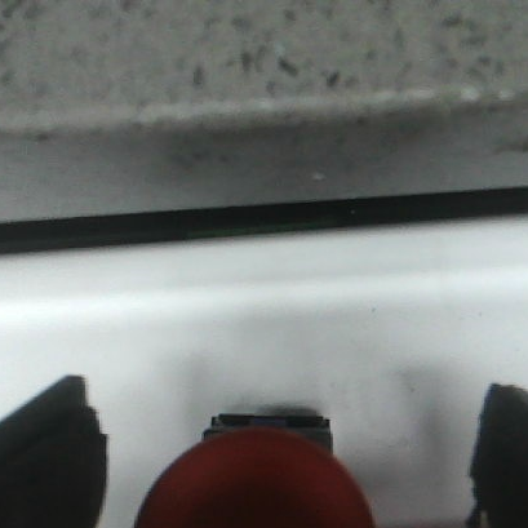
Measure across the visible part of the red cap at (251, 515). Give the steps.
True size ≈ 3.7 cm
Edges: (138, 515), (371, 515)
Apparent size = 371 - 138 = 233 px
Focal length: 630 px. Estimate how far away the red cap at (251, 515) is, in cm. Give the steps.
Distance = focal length · true size / apparent size = 630 · 3.7 / 233 = 10.0 cm
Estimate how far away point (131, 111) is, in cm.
8.6
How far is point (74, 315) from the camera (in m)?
0.177
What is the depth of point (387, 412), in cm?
17.1
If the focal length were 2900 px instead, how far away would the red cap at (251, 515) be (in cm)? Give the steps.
Distance = focal length · true size / apparent size = 2900 · 3.7 / 233 = 46.1 cm
